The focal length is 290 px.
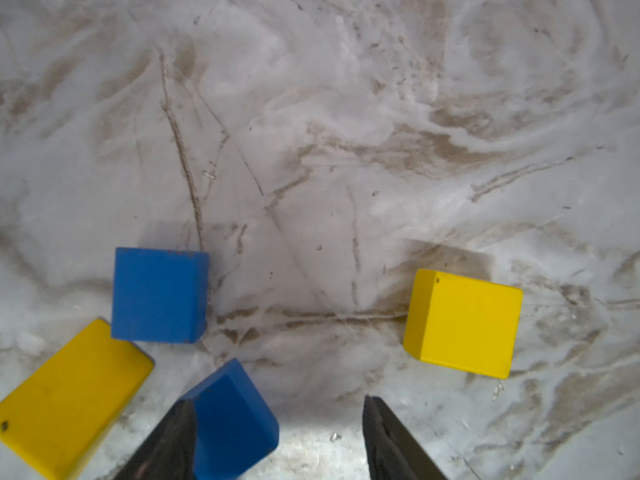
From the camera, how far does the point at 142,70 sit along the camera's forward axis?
0.112 m

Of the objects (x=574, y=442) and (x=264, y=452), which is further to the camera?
(x=574, y=442)

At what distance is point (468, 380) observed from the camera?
0.123 m

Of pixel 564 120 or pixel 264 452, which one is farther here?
pixel 564 120

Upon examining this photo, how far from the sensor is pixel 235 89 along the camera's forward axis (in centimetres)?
11.6

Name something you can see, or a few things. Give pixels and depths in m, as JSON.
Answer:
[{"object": "yellow bar", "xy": [66, 401], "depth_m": 0.087}, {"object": "yellow cube", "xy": [463, 324], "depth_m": 0.107}, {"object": "blue cube", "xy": [160, 294], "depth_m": 0.095}, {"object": "tilted blue block", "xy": [230, 424], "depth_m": 0.097}]

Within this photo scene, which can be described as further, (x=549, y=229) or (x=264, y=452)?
(x=549, y=229)

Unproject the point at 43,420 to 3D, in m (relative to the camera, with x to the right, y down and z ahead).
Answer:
(-0.088, 0.053, 0.082)

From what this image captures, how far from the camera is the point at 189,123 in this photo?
4.46 inches

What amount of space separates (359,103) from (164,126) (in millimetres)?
77

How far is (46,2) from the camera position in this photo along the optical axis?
10.8cm

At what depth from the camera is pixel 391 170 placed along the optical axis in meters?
0.122

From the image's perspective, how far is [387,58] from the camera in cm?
12.3

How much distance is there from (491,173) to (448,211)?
22mm

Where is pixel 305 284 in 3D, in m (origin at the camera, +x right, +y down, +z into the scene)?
(-0.007, 0.017, 0.116)

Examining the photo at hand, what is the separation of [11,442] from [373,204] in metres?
0.140

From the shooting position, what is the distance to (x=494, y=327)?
0.355ft

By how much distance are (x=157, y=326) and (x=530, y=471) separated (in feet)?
0.494
